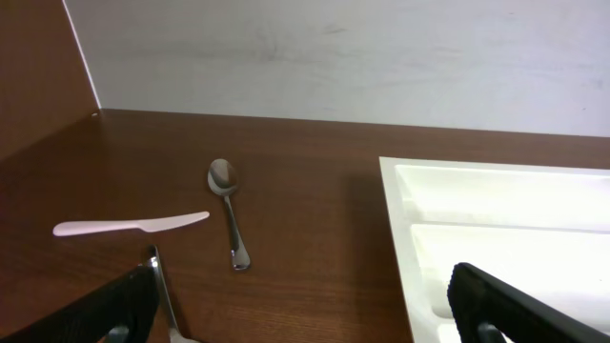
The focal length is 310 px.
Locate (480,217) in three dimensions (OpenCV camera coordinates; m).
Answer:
(0.215, 0.056, 0.379)

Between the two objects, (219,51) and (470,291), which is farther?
(219,51)

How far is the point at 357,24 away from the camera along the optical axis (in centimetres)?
53.7

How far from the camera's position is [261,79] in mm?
611

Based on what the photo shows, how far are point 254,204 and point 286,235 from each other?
0.239ft

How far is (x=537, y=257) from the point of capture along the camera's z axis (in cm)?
30.0

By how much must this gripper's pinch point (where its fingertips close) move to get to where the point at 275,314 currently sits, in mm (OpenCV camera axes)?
(-26, 91, 174)

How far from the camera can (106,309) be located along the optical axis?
0.07 metres

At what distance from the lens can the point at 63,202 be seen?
0.41 m

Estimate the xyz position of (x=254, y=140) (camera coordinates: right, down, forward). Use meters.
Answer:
(-0.092, -0.057, 0.554)

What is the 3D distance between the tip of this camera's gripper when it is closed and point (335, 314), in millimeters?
197

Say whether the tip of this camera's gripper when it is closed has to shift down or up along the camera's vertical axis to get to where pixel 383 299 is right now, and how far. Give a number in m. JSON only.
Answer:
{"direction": "down", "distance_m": 0.082}

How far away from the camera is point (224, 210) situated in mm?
390

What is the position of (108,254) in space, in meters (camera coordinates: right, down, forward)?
(-0.212, 0.088, 0.328)

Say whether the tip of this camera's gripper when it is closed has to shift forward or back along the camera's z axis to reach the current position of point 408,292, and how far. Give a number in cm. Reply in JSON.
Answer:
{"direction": "forward", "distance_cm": 12.7}

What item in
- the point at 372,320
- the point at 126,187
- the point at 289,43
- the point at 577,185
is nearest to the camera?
the point at 372,320

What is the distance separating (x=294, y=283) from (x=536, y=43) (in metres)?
0.55

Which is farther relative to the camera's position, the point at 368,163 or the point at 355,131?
the point at 355,131

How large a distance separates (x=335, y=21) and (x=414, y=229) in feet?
1.32

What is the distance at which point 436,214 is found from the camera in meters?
0.38

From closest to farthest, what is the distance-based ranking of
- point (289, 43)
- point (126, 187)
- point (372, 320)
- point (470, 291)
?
point (470, 291) → point (372, 320) → point (126, 187) → point (289, 43)

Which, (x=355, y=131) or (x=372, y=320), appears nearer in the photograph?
(x=372, y=320)

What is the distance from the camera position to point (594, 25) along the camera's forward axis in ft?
1.59

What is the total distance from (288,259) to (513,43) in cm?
51.3

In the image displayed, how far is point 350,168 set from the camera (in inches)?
18.59

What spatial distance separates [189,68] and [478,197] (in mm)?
569

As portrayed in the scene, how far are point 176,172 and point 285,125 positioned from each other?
0.23 metres
